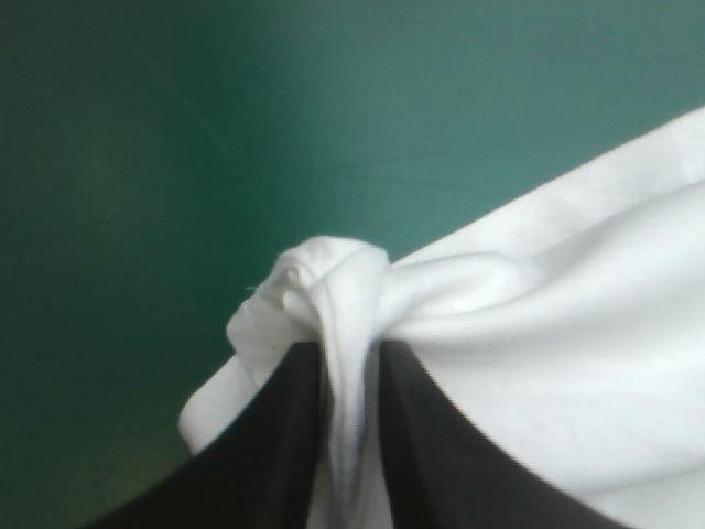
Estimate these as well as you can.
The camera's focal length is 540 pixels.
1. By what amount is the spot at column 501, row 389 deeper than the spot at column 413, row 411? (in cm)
5.5
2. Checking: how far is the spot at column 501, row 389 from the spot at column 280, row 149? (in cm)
10.8
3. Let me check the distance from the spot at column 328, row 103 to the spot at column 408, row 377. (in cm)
12.4
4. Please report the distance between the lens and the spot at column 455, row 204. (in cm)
18.2
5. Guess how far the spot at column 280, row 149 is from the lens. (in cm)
19.3
